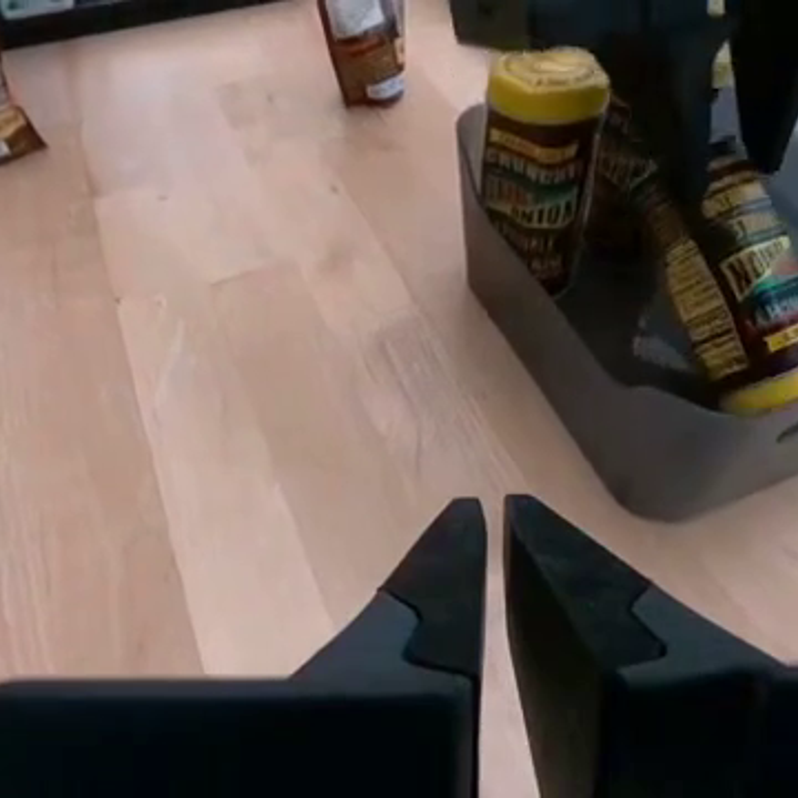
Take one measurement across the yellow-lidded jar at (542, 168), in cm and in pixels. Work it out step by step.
Actual size ≈ 4.2 cm
Edge pixels: (484, 164), (588, 172)
Apparent size = sqrt((588 - 484)^2 + (172 - 164)^2) = 104 px
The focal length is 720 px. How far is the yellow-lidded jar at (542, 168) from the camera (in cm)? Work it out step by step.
Distance = focal length * actual size / apparent size = 720 * 4.2 / 104 = 29.1 cm
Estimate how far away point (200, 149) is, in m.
0.446
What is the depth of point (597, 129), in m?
0.287
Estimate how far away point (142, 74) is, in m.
0.504
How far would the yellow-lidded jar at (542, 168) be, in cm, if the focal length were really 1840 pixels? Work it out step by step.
Distance = focal length * actual size / apparent size = 1840 * 4.2 / 104 = 74.3 cm
